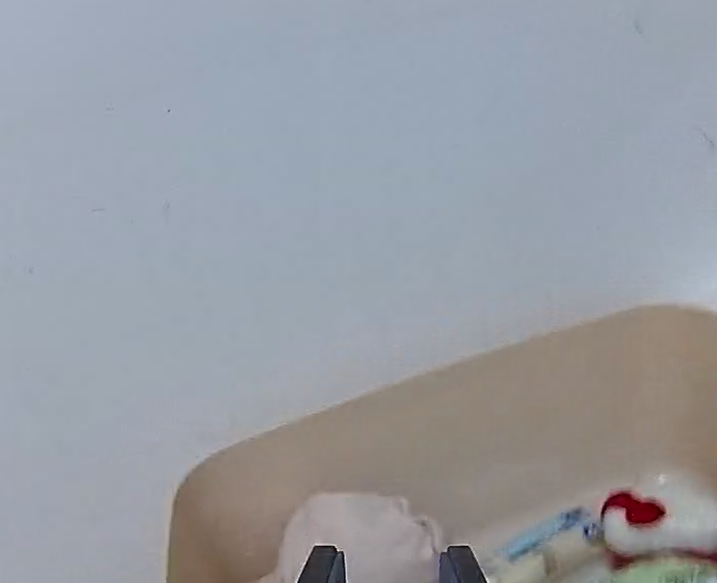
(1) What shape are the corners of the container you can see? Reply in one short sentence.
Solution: The container's corners are rounded.
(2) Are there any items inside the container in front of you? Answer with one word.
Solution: Yes
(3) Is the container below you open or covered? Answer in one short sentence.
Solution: The container is open at the top.
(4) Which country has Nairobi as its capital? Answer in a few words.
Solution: Kenya
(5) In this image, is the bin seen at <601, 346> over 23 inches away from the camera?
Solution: no
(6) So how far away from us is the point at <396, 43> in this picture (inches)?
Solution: The point at <396, 43> sits about 15.3 inches away.
